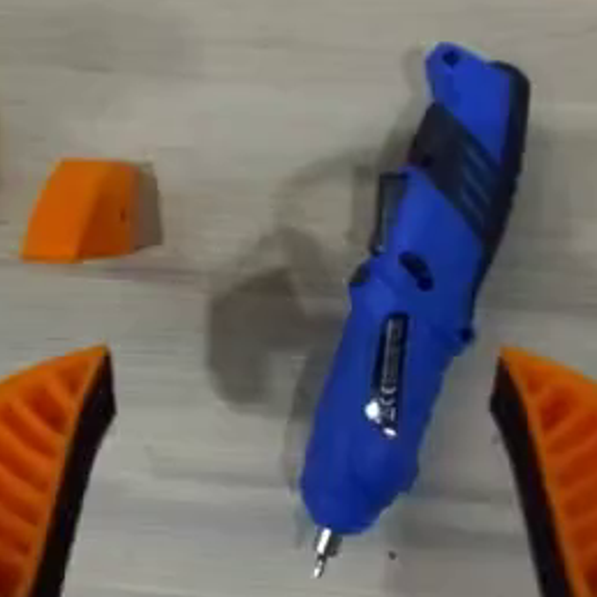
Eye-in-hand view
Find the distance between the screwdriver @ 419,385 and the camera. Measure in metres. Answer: 0.343m.
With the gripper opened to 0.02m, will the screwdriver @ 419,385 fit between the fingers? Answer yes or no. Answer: No.
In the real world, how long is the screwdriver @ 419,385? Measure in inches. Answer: 8.0in.
